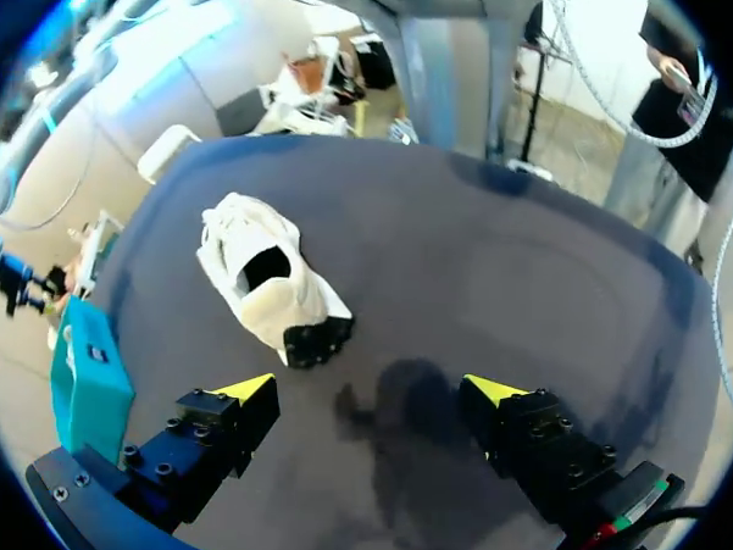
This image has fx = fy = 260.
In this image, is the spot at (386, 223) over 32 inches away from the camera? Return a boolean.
False
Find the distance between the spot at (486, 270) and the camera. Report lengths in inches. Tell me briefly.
Looks like 10.7 inches.
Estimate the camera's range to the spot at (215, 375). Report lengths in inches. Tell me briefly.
I'd estimate 11.2 inches.
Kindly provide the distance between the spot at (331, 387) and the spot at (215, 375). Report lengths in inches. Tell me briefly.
Roughly 6.7 inches.
